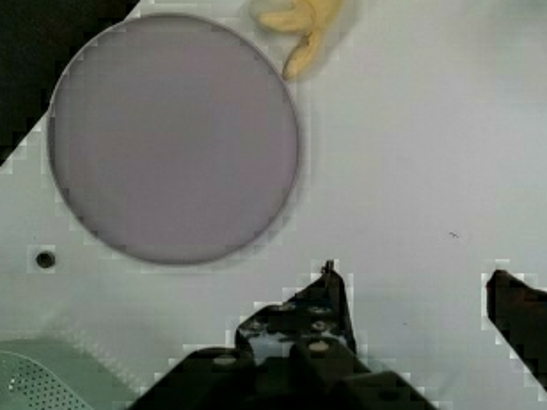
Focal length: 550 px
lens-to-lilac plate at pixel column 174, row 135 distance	0.480 m
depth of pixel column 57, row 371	0.487 m
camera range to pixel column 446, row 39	0.502 m
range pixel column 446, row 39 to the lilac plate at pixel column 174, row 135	0.265 m
